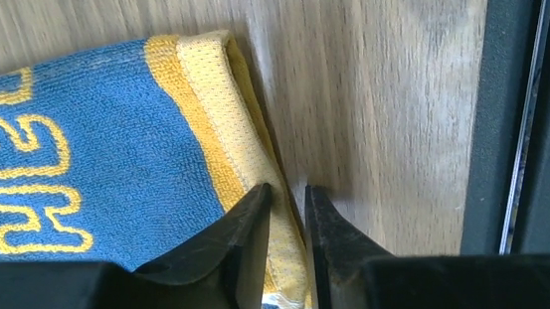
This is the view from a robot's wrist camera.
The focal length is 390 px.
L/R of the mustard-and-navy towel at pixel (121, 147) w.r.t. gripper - left
